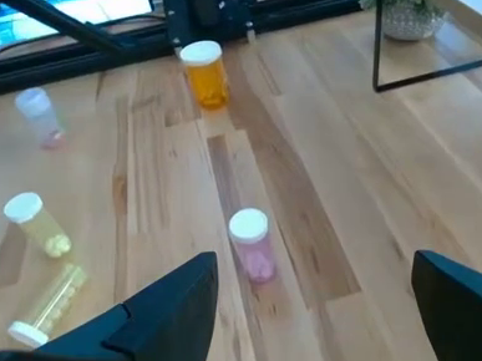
Prompt: is the white round cap seen at (248, 224) thinner than 0.012 metres across
Write 1 for yes and 0 for no.
Response: 0

Prompt: Give the depth of the white round cap seen at (248, 224) relative to the camera. (in m) Roughly is fine.
Response: 0.28

